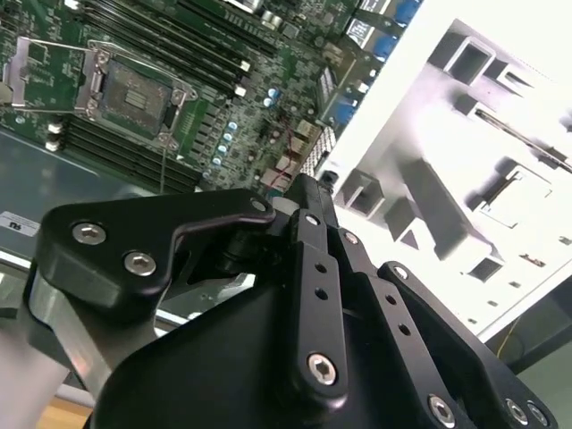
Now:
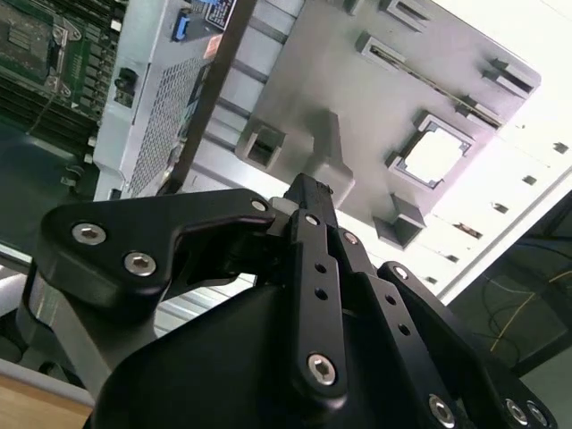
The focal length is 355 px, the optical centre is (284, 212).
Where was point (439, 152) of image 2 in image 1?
[522, 197]
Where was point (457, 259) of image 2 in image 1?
[520, 285]
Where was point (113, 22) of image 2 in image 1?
[238, 88]
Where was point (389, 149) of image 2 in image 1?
[473, 194]
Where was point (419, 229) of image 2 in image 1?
[500, 266]
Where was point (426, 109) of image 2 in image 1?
[514, 160]
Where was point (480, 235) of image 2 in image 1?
[543, 264]
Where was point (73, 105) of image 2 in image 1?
[178, 157]
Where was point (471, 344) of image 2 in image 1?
on the gripper
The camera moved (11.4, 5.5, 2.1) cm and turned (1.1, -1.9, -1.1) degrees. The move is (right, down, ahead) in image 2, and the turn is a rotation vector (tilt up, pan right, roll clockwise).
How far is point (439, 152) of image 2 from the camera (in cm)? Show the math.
Match in image 1: (522, 197)
Lens distortion: small
With the camera's turn undone = (522, 197) rotated by (-1.1, 1.9, 1.1) degrees = (540, 208)
Shift in x = 540 − 439 = 101 px
Pixels from centre = 540 − 284 = 256 px
Depth = (focal length × move right − pixels from centre × move ahead) / shift = (355 × 11.4 − 256 × 2.1) / 101 = (4047 − 537.6) / 101 = 3509.4 / 101 = 34.7 cm
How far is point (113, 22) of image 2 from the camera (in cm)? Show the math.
Match in image 1: (238, 88)
Lens distortion: small
With the camera's turn undone = (238, 88) rotated by (-1.1, 1.9, 1.1) degrees = (252, 95)
Shift in x = 252 − 113 = 139 px
Pixels from centre = 252 − 284 = -32 px
Depth = (focal length × move right − pixels from centre × move ahead) / shift = (355 × 11.4 − (-32) × 2.1) / 139 = (4047 − (-67.2)) / 139 = 4114.2 / 139 = 29.6 cm
